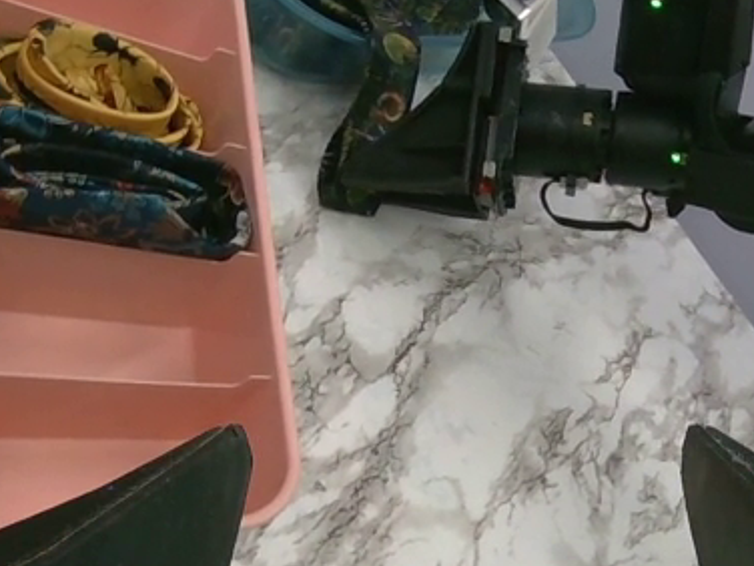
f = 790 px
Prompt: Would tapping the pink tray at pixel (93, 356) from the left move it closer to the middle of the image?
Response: yes

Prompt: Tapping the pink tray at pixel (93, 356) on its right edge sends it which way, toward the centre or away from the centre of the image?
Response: away from the centre

